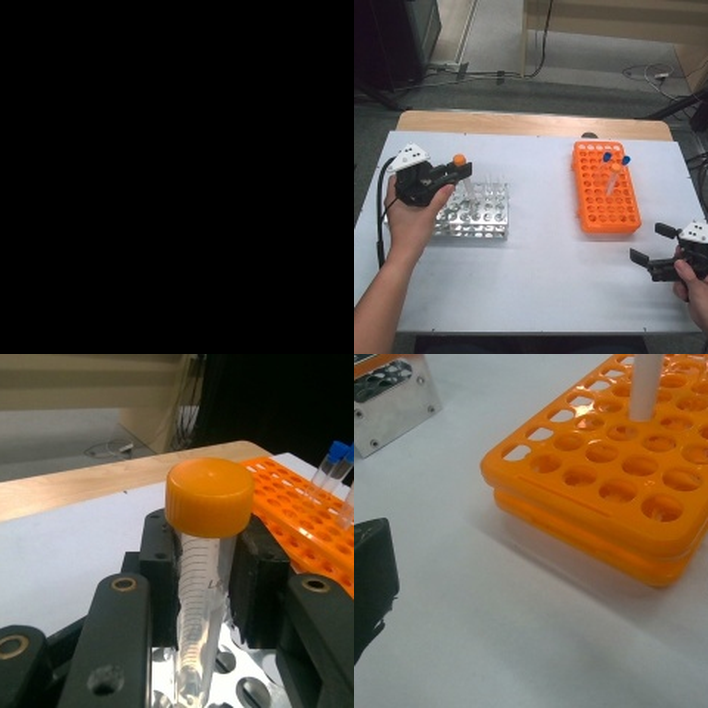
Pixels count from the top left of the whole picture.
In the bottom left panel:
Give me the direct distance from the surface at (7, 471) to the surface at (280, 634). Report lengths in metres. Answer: 1.74
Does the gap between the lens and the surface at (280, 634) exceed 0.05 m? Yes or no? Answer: Yes.
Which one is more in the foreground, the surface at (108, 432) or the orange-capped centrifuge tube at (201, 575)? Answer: orange-capped centrifuge tube at (201, 575)
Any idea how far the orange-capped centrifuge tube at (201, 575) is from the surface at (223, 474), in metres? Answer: 0.03
